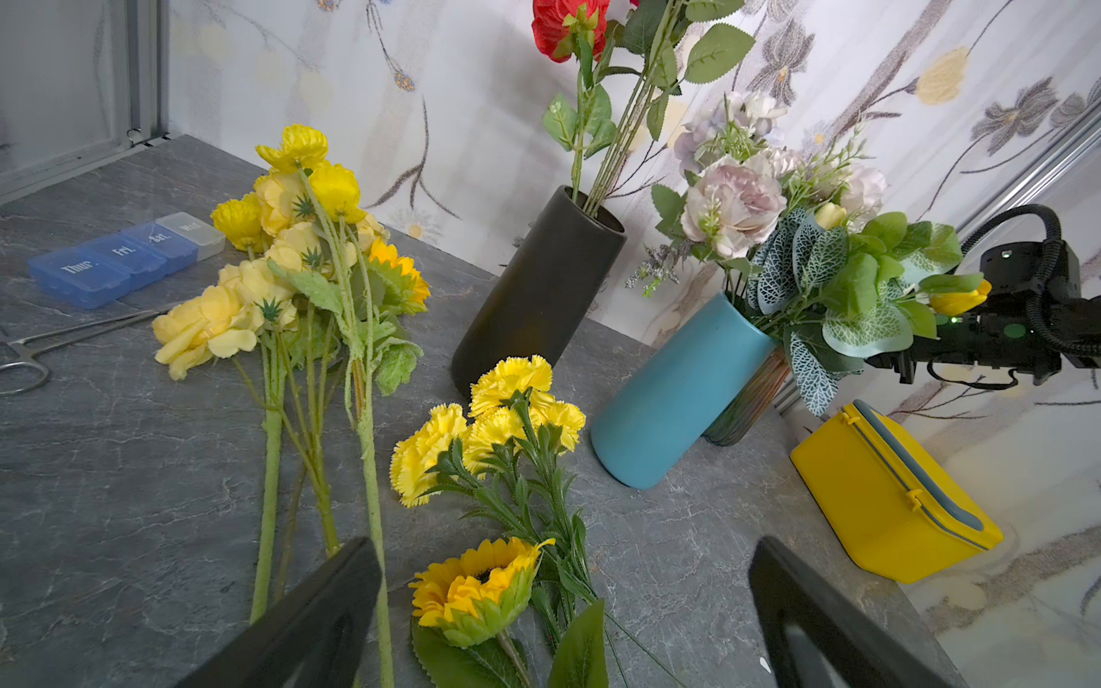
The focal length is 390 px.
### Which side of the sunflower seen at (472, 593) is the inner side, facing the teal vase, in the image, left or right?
right

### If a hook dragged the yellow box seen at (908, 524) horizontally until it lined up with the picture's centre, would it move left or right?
left

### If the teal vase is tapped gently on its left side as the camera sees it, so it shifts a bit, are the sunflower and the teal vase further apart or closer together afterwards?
further apart

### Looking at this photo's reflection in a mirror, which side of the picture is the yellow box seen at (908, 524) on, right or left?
left

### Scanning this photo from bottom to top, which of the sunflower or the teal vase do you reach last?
the teal vase

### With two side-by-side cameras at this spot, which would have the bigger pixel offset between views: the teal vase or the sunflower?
the sunflower

